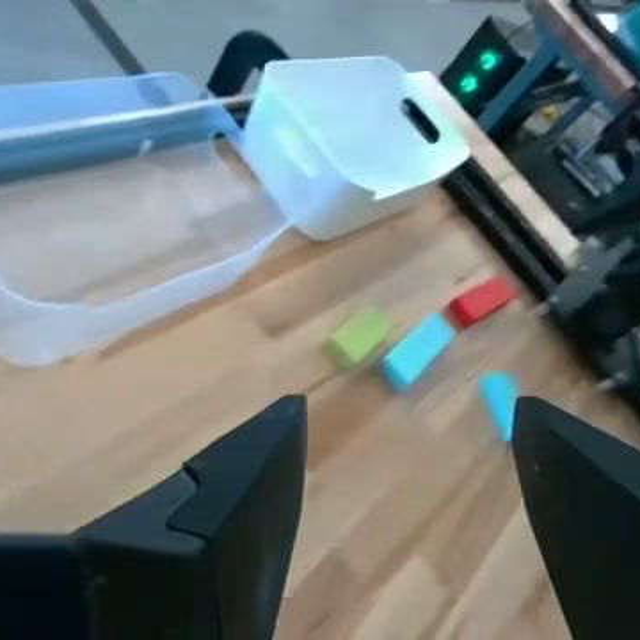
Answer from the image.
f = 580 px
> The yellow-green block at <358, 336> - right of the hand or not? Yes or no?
no
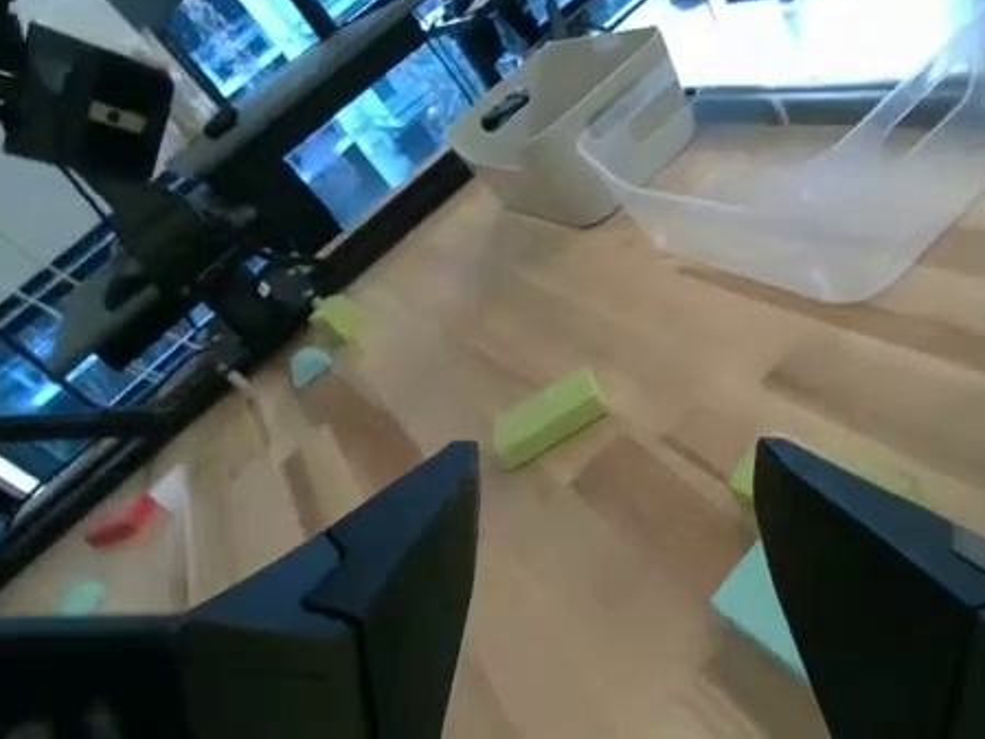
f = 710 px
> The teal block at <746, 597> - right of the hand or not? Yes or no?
yes
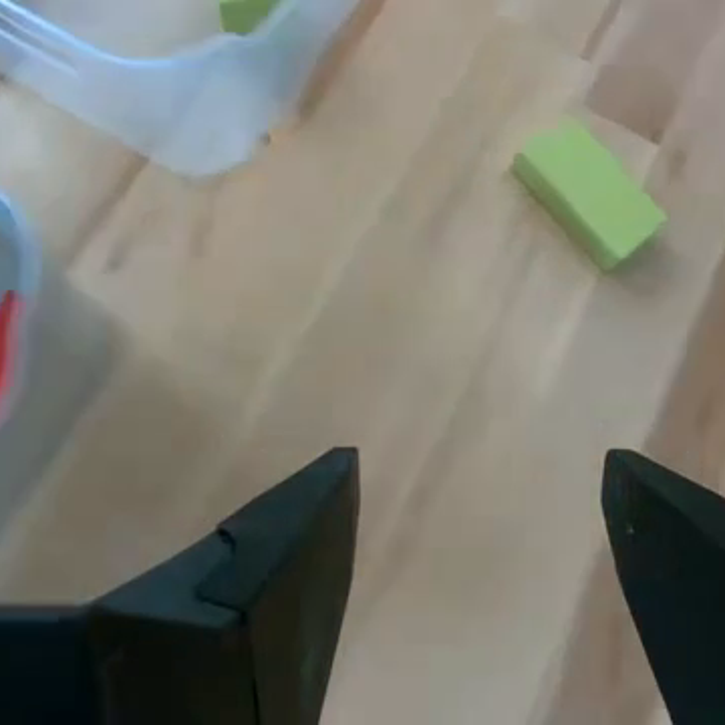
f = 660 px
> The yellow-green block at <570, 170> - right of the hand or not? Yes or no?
yes
